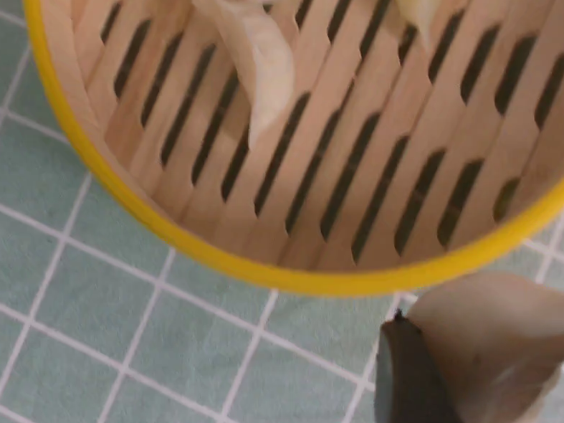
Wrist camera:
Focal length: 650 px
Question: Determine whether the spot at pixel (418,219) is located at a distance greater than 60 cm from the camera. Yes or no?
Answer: no

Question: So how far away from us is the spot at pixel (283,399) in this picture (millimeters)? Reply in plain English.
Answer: The spot at pixel (283,399) appears at a camera distance of 281 mm.

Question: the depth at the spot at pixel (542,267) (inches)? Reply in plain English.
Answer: The estimated depth of the spot at pixel (542,267) from the camera is 10.9 in.

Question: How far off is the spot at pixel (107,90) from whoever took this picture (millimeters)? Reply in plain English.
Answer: Looking through the camera, the spot at pixel (107,90) is about 256 mm away.

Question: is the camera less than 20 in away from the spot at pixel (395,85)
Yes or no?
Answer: yes

